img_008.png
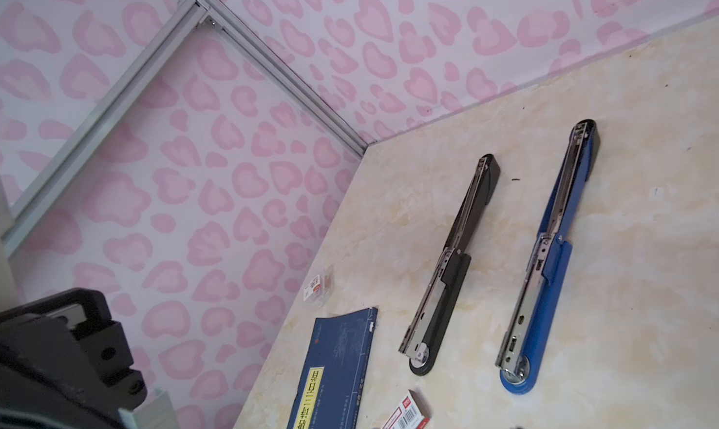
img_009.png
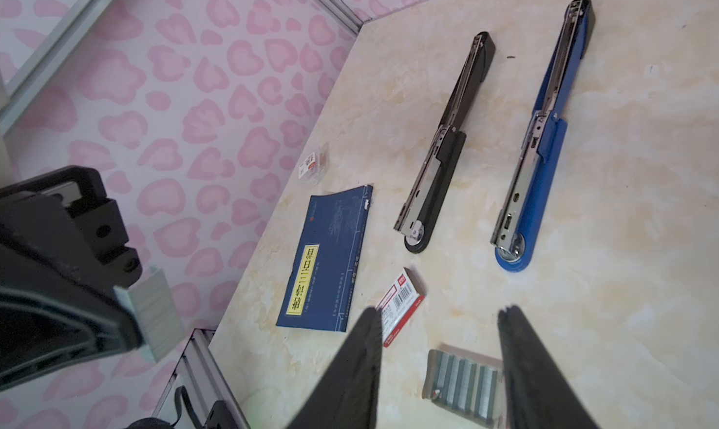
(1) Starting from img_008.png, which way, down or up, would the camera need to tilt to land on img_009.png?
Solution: down
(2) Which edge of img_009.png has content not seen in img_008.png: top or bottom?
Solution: bottom
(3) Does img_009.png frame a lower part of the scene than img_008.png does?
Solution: yes
